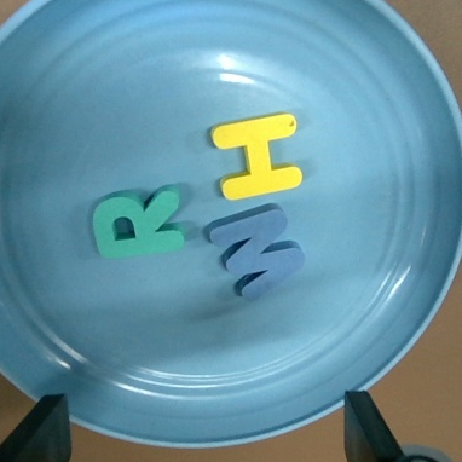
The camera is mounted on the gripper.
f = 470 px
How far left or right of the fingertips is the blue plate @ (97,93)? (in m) 0.039 to the left
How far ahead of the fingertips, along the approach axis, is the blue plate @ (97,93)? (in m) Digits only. 0.016
